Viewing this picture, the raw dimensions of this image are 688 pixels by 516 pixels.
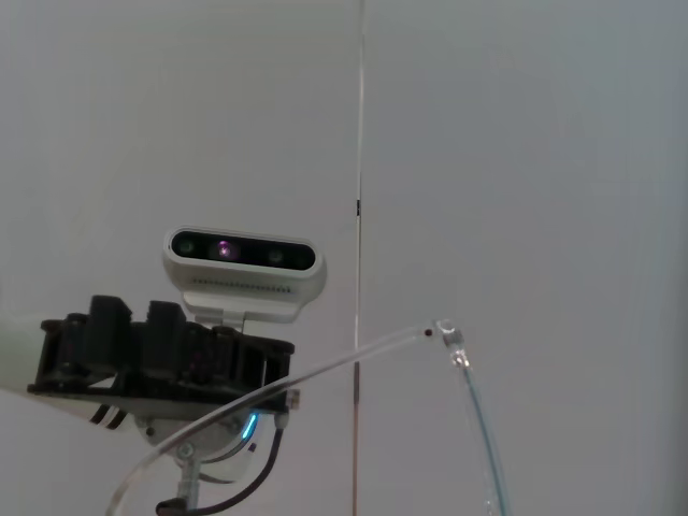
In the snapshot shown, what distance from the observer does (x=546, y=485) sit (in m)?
0.72

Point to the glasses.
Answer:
(323,367)

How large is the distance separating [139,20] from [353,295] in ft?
1.12

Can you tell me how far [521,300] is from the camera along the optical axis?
68.7 centimetres

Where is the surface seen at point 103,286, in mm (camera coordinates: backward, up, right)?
(-659, -27, -249)

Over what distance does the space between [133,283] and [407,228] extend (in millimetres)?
284

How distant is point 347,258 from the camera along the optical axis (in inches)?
26.44

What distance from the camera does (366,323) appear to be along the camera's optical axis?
68.2 centimetres

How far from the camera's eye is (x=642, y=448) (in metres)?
0.71

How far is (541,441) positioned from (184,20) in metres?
0.57

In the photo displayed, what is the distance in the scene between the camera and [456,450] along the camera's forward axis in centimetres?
70.7

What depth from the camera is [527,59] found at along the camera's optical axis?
66.1cm

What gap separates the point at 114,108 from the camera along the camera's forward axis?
2.114 feet

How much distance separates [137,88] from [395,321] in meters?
0.35

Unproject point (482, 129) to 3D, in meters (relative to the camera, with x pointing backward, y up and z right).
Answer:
(-0.666, 0.133, 0.134)
